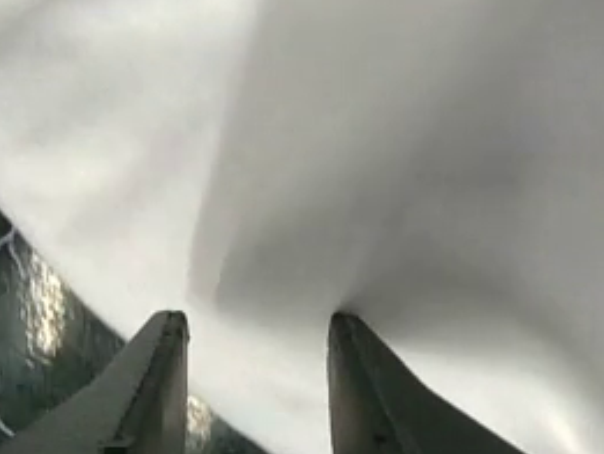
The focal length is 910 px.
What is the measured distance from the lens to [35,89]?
159 mm

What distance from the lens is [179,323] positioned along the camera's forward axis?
0.468ft

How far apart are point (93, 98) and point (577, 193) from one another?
81 mm

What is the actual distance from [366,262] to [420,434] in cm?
5.9

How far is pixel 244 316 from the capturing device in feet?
0.55

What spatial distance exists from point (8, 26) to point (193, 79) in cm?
3.7

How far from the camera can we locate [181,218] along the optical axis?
0.16m

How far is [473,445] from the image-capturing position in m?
0.09

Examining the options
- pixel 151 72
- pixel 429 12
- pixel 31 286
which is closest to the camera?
pixel 429 12

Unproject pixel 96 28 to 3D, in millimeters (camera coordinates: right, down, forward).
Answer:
(-35, -33, 150)

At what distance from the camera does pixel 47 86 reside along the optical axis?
158mm

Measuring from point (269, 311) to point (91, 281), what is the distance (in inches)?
1.47

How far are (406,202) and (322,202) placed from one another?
14 millimetres

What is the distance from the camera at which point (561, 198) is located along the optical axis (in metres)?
0.13

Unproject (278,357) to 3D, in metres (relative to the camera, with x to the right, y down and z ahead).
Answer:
(-0.004, 0.024, 0.170)

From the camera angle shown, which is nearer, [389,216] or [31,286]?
[389,216]

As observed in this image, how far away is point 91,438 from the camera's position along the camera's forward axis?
93 mm

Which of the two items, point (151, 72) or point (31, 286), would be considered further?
point (31, 286)

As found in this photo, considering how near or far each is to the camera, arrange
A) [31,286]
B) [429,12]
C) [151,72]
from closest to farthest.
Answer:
1. [429,12]
2. [151,72]
3. [31,286]

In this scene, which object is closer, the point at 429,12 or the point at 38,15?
the point at 429,12

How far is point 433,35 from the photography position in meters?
0.13

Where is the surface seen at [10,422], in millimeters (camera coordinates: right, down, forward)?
(-96, 64, 295)

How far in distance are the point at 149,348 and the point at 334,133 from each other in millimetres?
44
